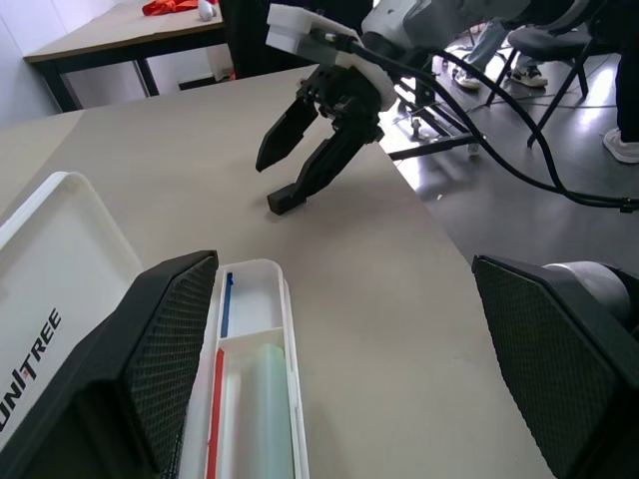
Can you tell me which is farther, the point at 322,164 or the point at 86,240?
the point at 322,164

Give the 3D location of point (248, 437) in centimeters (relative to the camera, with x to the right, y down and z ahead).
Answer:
(-3.2, 8.9, 17.9)

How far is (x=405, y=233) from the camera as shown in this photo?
29.7 cm

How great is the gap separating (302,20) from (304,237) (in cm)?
14.8

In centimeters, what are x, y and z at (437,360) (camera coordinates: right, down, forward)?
(6.2, 6.2, 20.4)

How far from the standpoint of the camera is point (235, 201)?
363 millimetres

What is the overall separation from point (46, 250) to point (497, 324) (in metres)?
0.158

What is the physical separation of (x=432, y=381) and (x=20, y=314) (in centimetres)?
17.5

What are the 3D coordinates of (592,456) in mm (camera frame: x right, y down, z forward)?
(44, 34, 62)

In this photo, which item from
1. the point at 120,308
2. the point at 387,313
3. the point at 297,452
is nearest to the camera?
the point at 120,308

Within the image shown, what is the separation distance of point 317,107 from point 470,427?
10.55 inches

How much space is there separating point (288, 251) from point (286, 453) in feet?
0.488

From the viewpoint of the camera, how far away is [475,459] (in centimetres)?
16.2

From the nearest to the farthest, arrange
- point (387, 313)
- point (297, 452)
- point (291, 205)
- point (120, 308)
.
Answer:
point (120, 308) → point (297, 452) → point (387, 313) → point (291, 205)

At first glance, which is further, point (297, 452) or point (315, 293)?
point (315, 293)

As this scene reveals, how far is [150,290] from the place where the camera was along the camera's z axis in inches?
2.81

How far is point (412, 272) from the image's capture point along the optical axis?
26.0 cm

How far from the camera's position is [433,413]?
0.181 metres

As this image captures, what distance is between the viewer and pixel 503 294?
88 mm

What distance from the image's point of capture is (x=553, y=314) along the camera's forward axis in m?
0.070

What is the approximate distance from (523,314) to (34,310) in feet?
0.510

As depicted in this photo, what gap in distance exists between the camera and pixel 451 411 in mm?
181

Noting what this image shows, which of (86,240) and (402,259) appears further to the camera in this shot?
(402,259)
